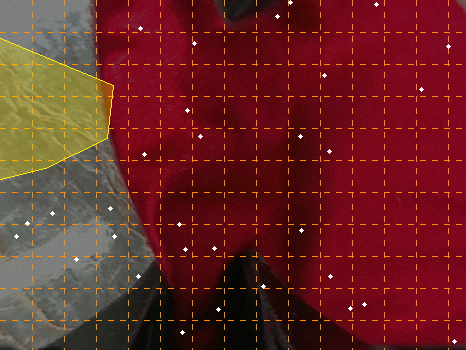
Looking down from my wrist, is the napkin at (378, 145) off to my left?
No
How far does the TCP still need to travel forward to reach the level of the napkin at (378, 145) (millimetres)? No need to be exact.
Approximately 28 mm
